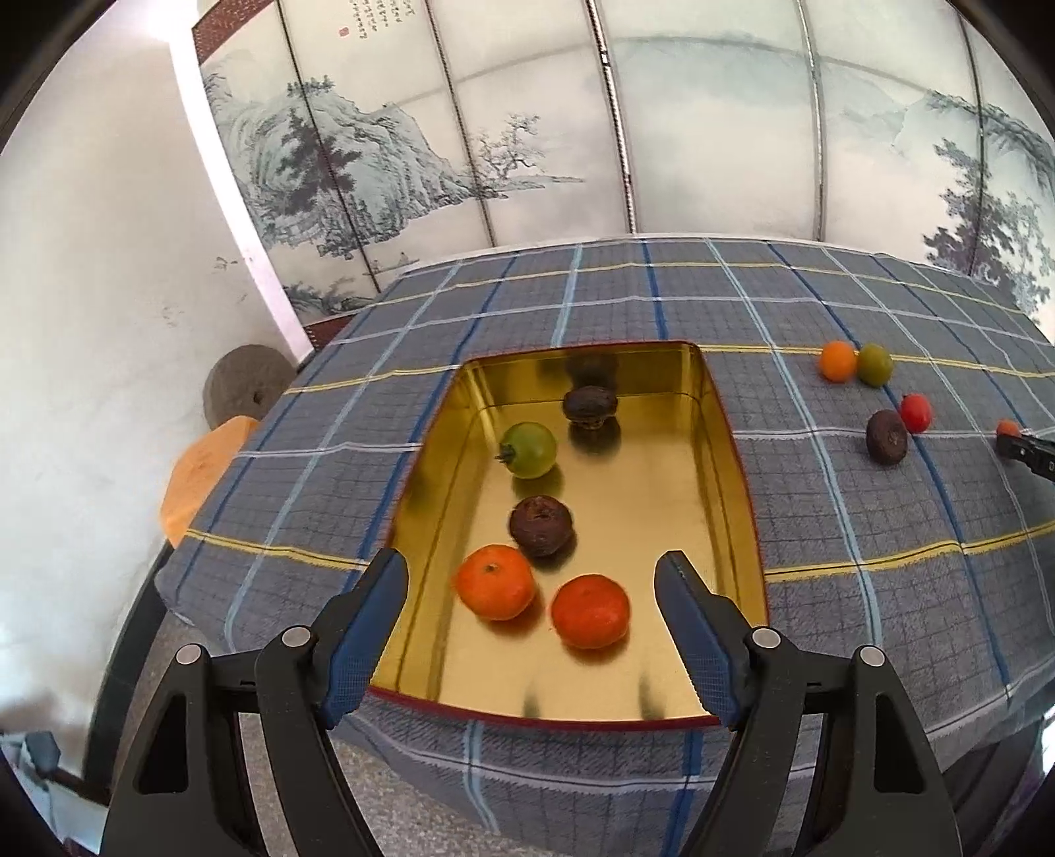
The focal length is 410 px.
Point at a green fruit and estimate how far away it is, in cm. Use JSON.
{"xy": [529, 444], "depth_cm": 24.6}
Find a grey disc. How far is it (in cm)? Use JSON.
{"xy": [247, 379], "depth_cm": 129.1}
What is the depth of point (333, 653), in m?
0.07
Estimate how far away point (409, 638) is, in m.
0.20
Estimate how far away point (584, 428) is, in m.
0.28
